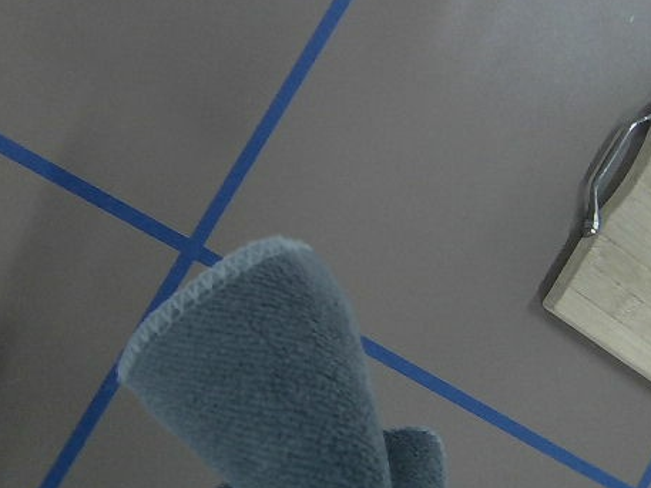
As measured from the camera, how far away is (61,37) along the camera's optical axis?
391 mm

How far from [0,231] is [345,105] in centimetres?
22.8

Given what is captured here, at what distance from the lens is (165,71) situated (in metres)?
0.41

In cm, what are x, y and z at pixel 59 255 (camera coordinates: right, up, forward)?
(-16.3, -0.7, 40.4)

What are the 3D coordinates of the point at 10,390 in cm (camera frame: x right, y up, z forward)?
(-19.3, -9.0, 40.5)

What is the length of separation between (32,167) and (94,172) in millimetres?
36

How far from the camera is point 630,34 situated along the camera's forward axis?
48.5 cm

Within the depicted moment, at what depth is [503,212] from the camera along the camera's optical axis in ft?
1.55

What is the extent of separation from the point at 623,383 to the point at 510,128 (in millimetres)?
217

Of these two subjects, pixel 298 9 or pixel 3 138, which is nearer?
pixel 3 138

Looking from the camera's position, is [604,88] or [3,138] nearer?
[3,138]

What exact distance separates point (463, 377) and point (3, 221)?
32.3cm

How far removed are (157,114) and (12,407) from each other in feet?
0.66

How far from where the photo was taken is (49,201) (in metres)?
0.40

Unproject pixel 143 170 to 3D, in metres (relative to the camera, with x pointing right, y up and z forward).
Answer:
(-0.114, 0.046, 0.410)

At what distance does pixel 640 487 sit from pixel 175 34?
48.3 cm

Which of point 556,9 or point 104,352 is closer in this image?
point 104,352

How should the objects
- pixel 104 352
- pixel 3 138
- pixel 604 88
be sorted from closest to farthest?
pixel 3 138 → pixel 104 352 → pixel 604 88

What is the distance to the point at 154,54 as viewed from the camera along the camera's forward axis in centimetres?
40.5

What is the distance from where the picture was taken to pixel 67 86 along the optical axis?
395 mm

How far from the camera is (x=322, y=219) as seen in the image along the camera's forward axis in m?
0.44

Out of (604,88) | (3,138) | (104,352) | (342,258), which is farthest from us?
(604,88)

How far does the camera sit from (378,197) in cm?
45.0
